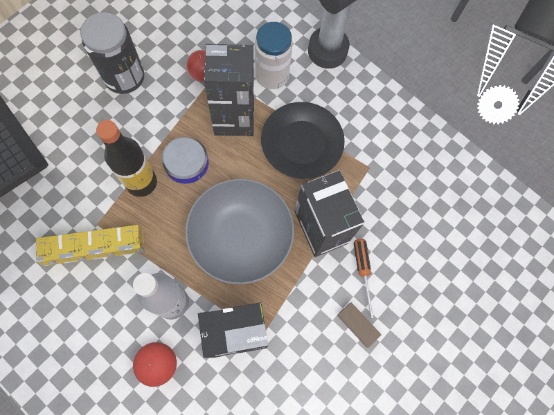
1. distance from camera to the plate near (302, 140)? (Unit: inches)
39.2 inches.
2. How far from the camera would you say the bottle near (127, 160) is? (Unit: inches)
31.8 inches.
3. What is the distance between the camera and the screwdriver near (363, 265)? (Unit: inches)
35.8 inches.
